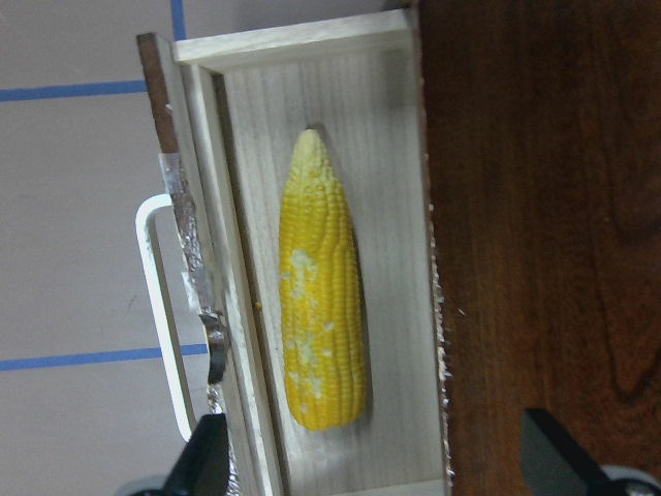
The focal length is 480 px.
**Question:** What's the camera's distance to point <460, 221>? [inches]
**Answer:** 9.3 inches

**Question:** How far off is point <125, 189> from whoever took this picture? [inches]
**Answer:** 16.7 inches

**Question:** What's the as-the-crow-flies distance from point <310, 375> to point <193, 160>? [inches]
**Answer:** 5.7 inches

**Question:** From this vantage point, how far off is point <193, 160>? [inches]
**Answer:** 10.3 inches

